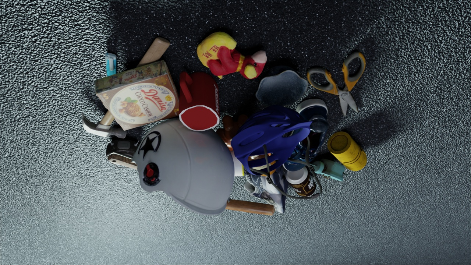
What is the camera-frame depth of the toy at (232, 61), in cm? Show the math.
Edges: (198, 44), (260, 73)
Physical size parallel to the image plane ≈ 13.7 cm
Apparent size = sqrt((260 - 198)^2 + (73 - 44)^2) = 68 px
Focal length ≈ 340 px
Distance from the camera = focal length * physical size / apparent size = 340 * 13.7 / 68 = 68.5 cm
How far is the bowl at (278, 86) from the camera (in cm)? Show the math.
Edges: (258, 86), (307, 86)
Physical size parallel to the image plane ≈ 10.7 cm
Apparent size = 307 - 258 = 49 px
Distance from the camera = focal length * physical size / apparent size = 340 * 10.7 / 49 = 74.2 cm
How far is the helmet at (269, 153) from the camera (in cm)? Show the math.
Edges: (280, 105), (281, 193)
Physical size parallel to the image plane ≈ 19.5 cm
Apparent size = sqrt((281 - 280)^2 + (193 - 105)^2) = 88 px
Distance from the camera = focal length * physical size / apparent size = 340 * 19.5 / 88 = 75.3 cm
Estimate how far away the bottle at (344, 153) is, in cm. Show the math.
Edges: (331, 135), (363, 167)
Physical size parallel to the image plane ≈ 13.2 cm
Apparent size = sqrt((363 - 331)^2 + (167 - 135)^2) = 45 px
Distance from the camera = focal length * physical size / apparent size = 340 * 13.2 / 45 = 99.7 cm
